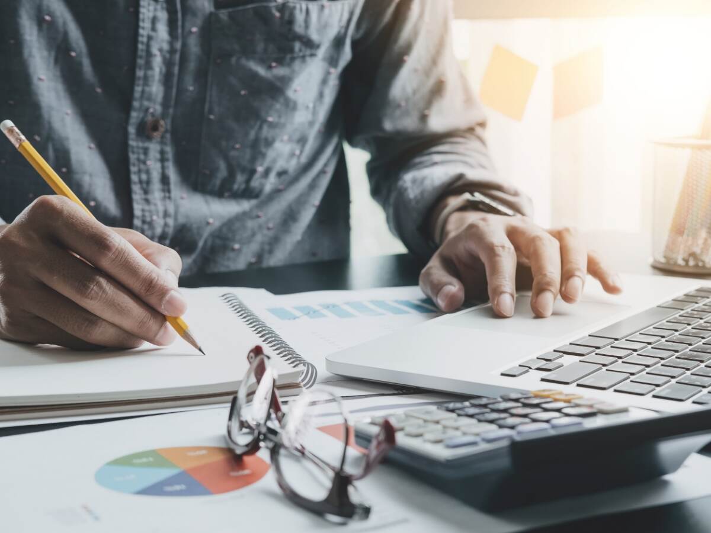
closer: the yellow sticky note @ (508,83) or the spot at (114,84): the spot at (114,84)
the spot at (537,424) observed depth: 0.513 m
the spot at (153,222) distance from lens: 0.986 m
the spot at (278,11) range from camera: 1.027 m
